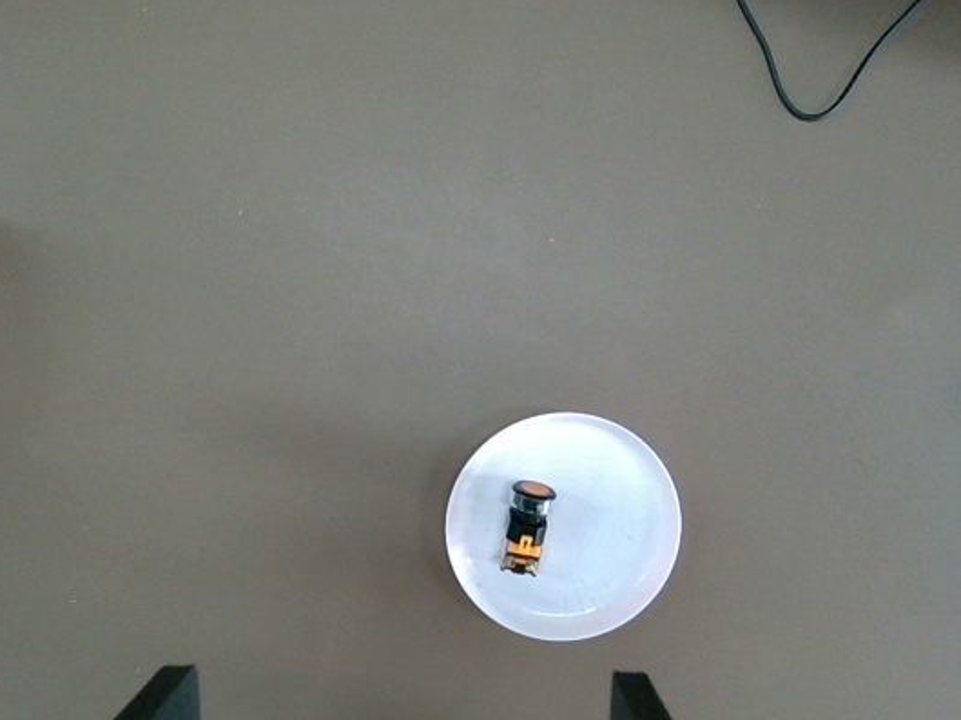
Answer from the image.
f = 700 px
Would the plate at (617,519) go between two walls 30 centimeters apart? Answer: yes
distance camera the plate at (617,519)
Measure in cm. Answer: 56.2
